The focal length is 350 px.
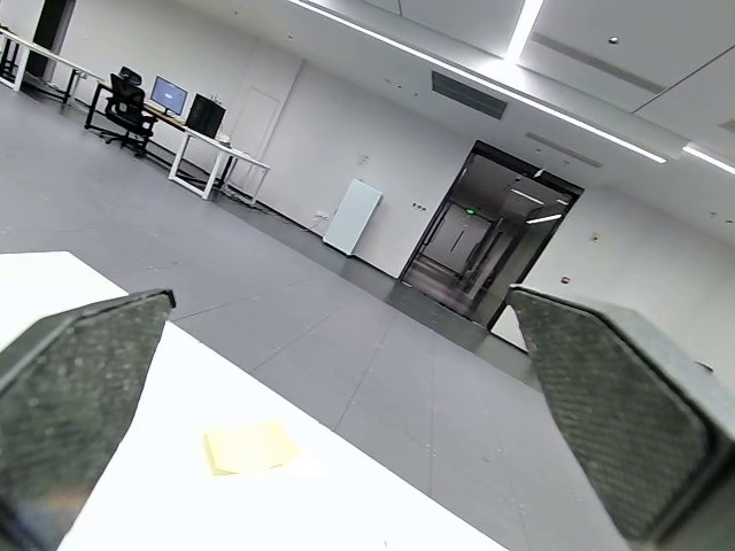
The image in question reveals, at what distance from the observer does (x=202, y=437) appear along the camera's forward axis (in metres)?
0.367

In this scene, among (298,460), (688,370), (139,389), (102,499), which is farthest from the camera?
(298,460)

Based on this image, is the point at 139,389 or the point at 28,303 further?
the point at 28,303

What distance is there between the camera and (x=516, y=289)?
0.305ft

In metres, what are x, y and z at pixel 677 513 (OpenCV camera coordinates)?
(0.054, 0.039, 0.059)

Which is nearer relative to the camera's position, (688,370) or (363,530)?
(688,370)

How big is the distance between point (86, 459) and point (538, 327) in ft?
0.352

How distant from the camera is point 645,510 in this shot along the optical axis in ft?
0.209

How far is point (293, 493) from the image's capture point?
361 millimetres

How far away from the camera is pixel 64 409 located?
0.069 metres

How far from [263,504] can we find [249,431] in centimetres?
8.5

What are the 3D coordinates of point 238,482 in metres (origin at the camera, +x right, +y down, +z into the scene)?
(-0.119, 0.192, 0.340)

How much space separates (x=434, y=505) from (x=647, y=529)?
0.453m

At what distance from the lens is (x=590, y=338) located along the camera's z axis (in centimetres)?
7.1

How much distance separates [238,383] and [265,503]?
169 millimetres

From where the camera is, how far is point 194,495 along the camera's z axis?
311 mm

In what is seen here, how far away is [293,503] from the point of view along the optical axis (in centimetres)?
35.1

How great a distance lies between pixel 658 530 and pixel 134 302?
11.9cm

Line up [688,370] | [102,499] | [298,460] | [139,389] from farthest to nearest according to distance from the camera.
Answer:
[298,460] → [102,499] → [139,389] → [688,370]

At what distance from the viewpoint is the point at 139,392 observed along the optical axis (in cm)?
8.9

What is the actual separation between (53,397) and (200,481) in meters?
0.316

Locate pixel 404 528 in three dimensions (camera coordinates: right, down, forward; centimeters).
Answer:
(4.9, 27.2, 39.0)

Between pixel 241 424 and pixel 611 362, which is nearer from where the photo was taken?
pixel 611 362
